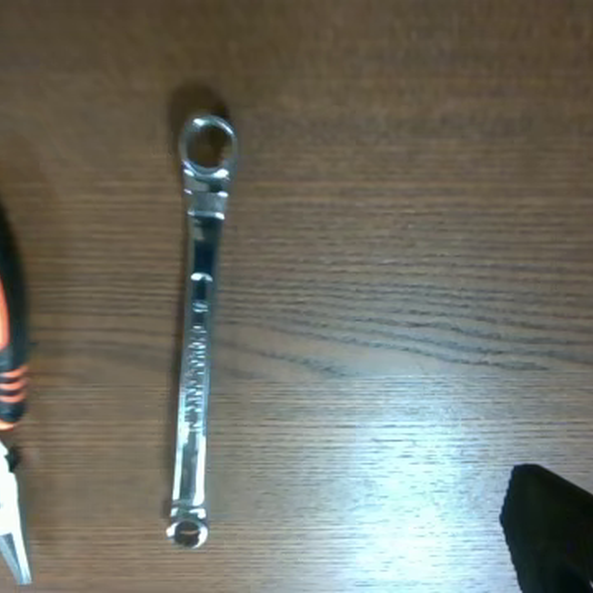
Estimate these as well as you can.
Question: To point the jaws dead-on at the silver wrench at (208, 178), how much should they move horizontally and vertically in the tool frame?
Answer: 12 mm to the left, then 35 mm up.

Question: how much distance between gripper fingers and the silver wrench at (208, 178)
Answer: Around 102 mm.

